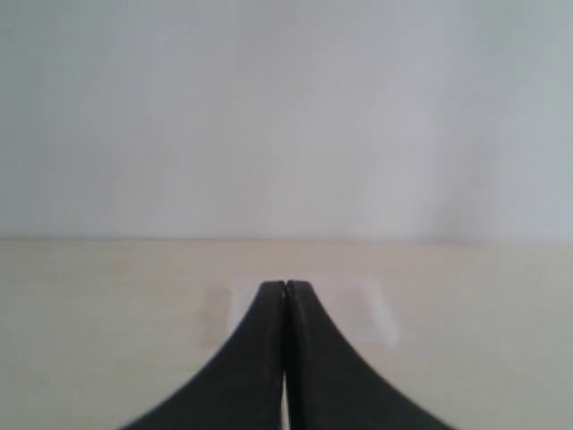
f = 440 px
Quick one: depth of the spot at pixel (303,326)? No need to be exact.
9 centimetres
Would you say the spot at pixel (506,271) or the spot at pixel (421,378) is farther from the camera?
the spot at pixel (506,271)
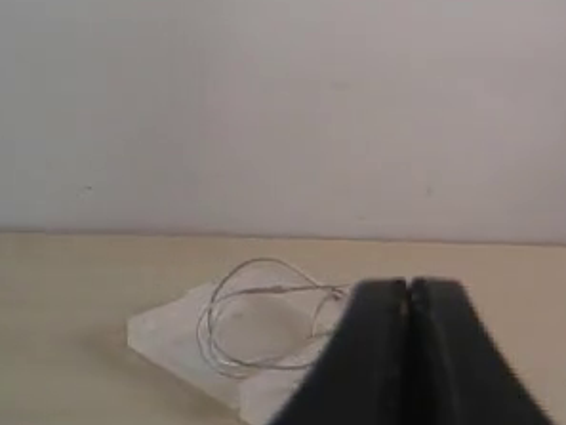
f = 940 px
Quick one: depth of the spot at pixel (258,368)? No need to be exact.
58 centimetres
Would you say the spot at pixel (450,319) or the spot at pixel (311,359) is farther from the camera?
the spot at pixel (311,359)
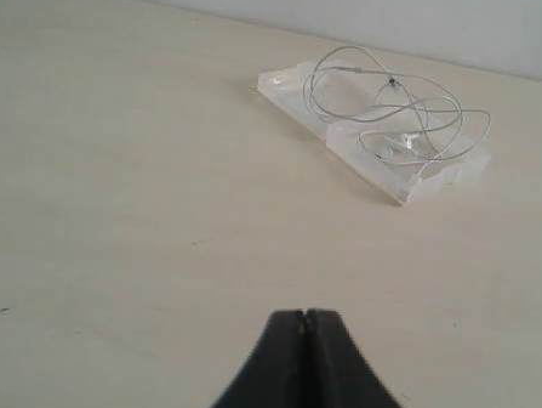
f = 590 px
Quick one: depth of the spot at pixel (490,326)? No need to be exact.
37 centimetres
Would you say the spot at pixel (130,139) or the spot at pixel (290,289) is farther from the camera?
the spot at pixel (130,139)
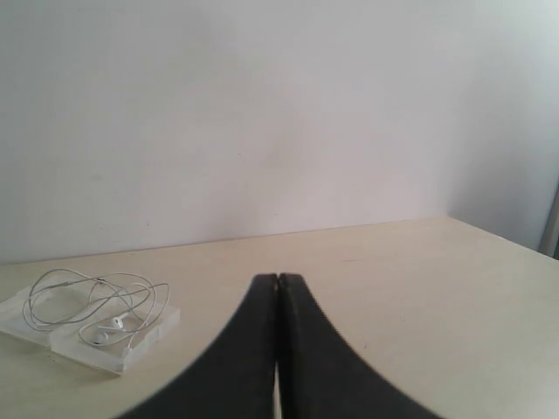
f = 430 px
Quick one: depth of the spot at pixel (247,201)? No need to be exact.
80 centimetres
Would you say the spot at pixel (54,43) or the spot at pixel (472,102) is farther from the camera?
the spot at pixel (472,102)
